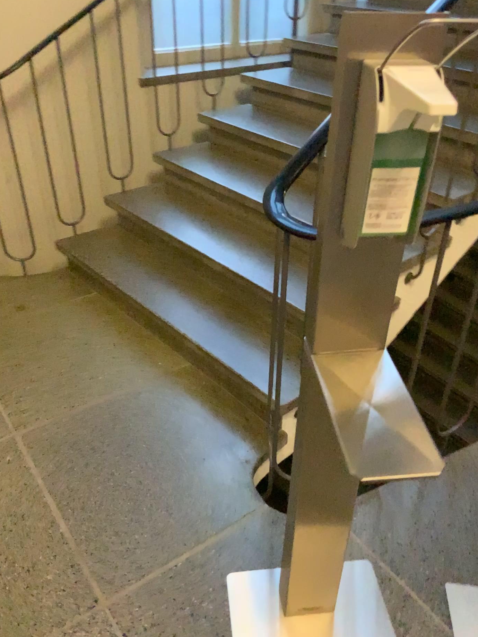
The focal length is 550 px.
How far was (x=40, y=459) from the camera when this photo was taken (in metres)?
1.81

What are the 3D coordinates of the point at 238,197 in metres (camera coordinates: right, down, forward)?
(0.00, -0.58, 2.63)

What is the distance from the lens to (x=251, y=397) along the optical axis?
2.07 m

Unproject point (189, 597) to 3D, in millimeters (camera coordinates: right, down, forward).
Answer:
(-129, 721, 1435)

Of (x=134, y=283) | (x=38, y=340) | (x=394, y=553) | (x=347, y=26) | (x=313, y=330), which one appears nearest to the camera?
(x=347, y=26)

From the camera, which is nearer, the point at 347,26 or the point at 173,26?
the point at 347,26

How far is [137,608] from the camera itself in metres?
1.41

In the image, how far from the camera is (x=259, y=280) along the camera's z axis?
7.19ft

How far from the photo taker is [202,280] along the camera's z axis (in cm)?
251

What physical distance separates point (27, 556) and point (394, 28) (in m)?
1.53

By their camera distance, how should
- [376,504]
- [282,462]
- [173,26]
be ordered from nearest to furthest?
[376,504], [282,462], [173,26]

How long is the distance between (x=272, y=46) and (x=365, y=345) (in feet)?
9.06

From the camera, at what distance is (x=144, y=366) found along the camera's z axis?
7.28 feet

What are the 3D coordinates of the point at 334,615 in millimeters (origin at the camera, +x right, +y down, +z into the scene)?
(241, 749, 1400)

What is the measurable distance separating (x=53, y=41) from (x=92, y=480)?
212cm

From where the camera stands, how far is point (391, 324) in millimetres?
2119

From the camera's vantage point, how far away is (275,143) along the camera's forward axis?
2.74 m

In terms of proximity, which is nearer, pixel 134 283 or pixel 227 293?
pixel 227 293

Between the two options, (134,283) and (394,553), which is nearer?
(394,553)

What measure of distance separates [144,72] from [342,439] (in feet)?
9.09

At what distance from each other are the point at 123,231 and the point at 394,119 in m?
2.37

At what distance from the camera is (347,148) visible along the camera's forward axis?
0.76 meters

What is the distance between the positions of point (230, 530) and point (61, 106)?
2296mm
